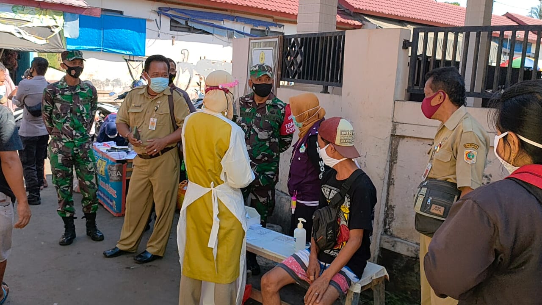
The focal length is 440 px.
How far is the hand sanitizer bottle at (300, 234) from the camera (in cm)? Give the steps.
Opposite edges: (299, 217), (299, 250)
Actual span ≈ 25.0 cm
Span in the image = 250 - 217 = 33 px
Depth = focal length * actual span / span in the image = 440 * 25.0 / 33 = 333.3 cm
